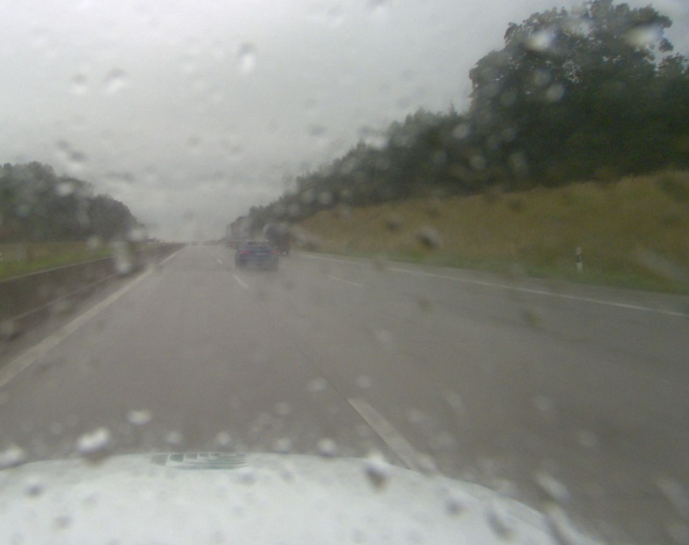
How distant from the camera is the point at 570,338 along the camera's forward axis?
31.4ft

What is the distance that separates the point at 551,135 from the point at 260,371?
7115cm

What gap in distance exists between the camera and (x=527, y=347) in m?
8.89

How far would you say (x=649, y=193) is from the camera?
102 ft

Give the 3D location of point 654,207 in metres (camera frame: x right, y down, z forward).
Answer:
(12.00, -2.79, 28.08)

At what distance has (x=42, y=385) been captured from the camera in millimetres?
5559

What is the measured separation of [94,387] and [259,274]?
61.9 ft

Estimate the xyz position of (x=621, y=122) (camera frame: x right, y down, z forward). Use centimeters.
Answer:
(2772, -1612, 7107)

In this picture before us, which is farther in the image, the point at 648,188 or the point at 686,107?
the point at 686,107

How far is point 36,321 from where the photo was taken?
908 cm

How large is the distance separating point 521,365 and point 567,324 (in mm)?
3489

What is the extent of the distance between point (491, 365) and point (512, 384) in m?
0.78

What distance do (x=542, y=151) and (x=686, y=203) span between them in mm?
46218

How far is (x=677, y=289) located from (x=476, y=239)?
20860mm

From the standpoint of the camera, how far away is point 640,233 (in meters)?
26.3

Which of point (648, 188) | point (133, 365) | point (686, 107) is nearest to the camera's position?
point (133, 365)

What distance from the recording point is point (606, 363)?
7955 mm

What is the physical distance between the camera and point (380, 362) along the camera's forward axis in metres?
7.26

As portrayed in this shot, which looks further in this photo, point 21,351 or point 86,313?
point 86,313

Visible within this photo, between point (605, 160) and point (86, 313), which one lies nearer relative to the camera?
point (86, 313)

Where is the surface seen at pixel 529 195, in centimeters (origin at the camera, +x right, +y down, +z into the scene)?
(1143, -522, 4322)

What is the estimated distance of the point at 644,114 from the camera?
6607 cm

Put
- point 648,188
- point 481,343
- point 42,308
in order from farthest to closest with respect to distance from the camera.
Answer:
point 648,188 → point 42,308 → point 481,343
